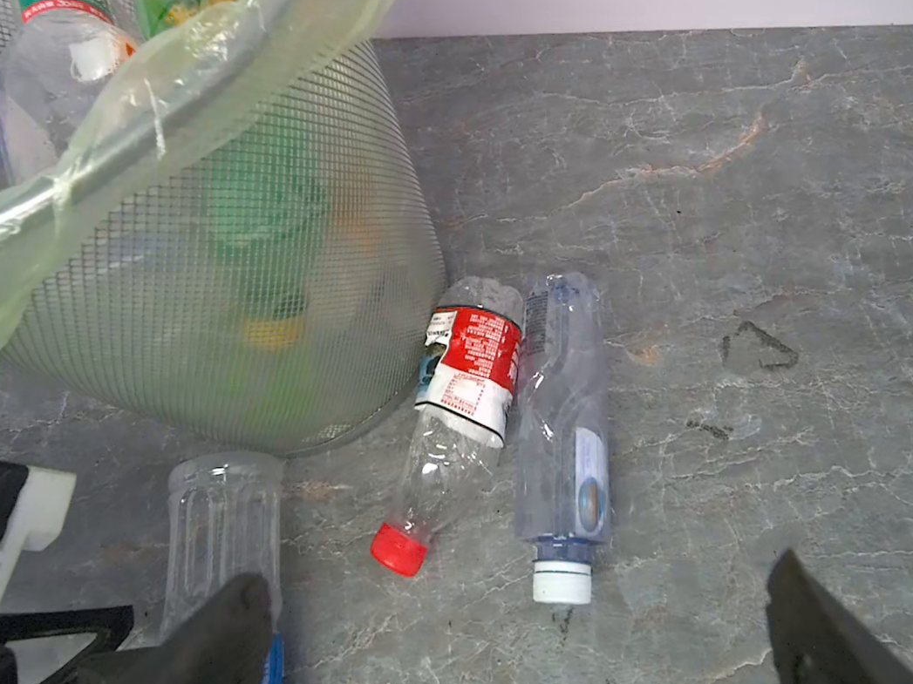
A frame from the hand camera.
In this picture, how far from the camera is the blue-labelled bottle located at (x=564, y=511)?
~322 mm
To pick up the blue-labelled bottle located at (x=564, y=511), how wide is it across?
~53 mm
